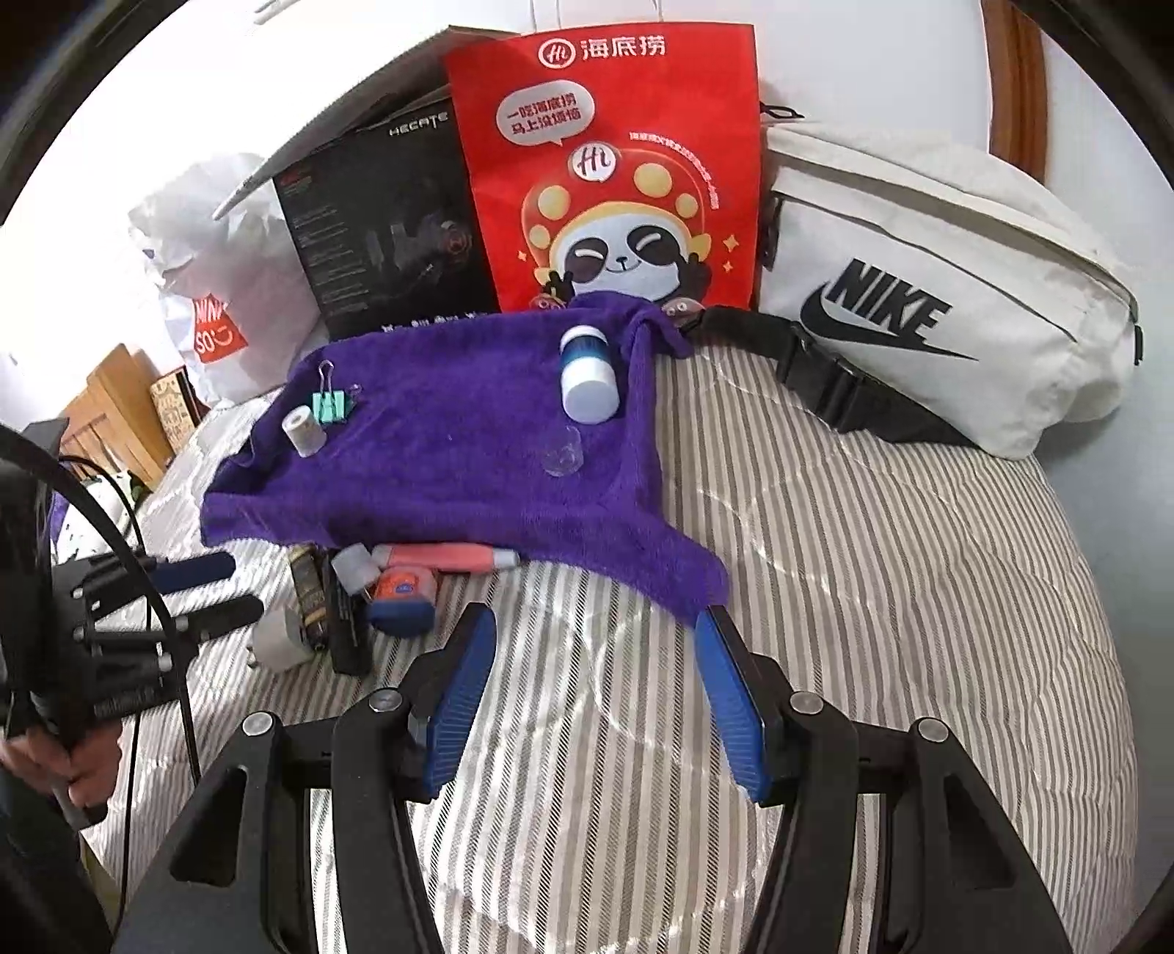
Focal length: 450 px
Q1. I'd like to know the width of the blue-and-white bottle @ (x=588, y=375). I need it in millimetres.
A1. Close to 36 millimetres.

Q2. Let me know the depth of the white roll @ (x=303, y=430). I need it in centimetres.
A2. It's roughly 30.4 centimetres from the lens.

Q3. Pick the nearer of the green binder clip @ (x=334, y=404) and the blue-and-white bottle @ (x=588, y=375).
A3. The blue-and-white bottle is closer.

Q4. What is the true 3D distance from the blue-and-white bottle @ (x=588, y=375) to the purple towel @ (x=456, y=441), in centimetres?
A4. They're about 10.4 centimetres apart.

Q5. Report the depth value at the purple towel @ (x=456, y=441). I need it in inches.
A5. Its depth is about 11.9 inches.

